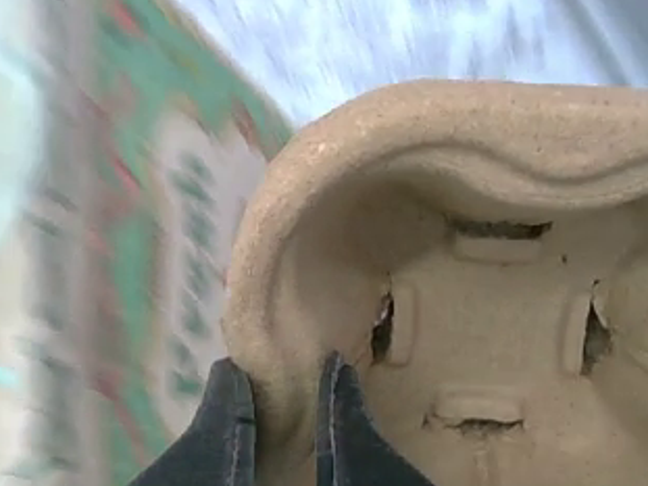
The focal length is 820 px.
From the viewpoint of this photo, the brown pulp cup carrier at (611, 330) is 0.181 m away.
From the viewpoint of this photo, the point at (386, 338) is 0.180 m away.
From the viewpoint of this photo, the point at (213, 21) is 0.502 m away.
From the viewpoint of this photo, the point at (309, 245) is 0.145 m away.
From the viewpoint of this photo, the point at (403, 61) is 0.473 m away.
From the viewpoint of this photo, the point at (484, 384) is 0.185 m away.
